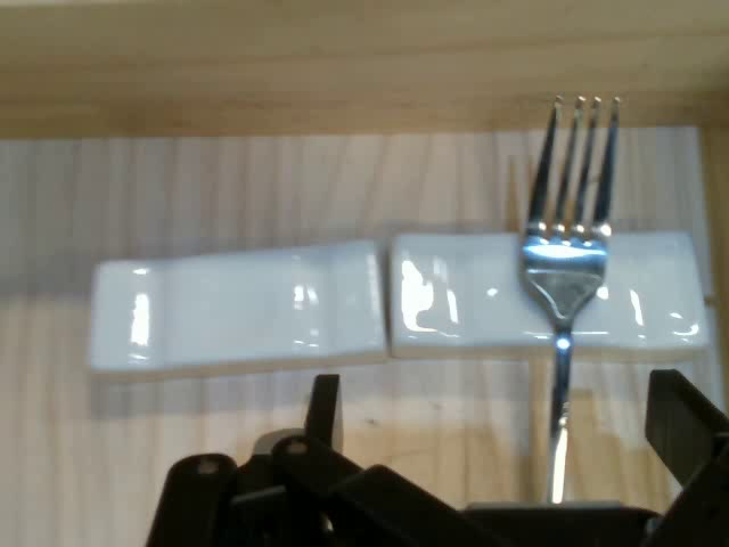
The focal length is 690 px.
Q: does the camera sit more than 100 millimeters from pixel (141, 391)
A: Yep.
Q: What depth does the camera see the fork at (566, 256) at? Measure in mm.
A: 226 millimeters.
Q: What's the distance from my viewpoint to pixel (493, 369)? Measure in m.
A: 0.249 meters.
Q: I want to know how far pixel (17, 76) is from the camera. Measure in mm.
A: 230 millimeters.
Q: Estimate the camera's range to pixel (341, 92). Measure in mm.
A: 238 millimeters.
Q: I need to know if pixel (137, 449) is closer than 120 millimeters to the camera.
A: Nope.
